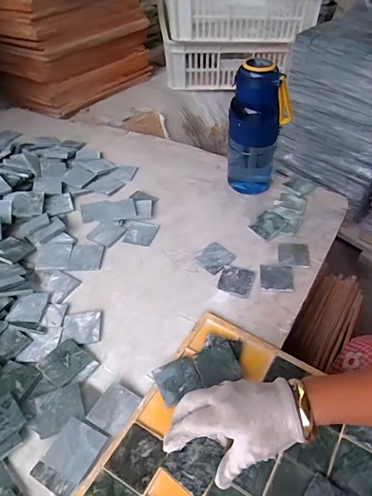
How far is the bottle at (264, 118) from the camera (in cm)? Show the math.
Endpoints: (260, 58), (258, 193)
Actual size: about 23.8 cm
Size in pixels = sqrt((260 - 258)^2 + (193 - 58)^2) = 135 px
Focal length: about 370 px
Depth = focal length * actual size / size in pixels = 370 * 23.8 / 135 = 65.2 cm
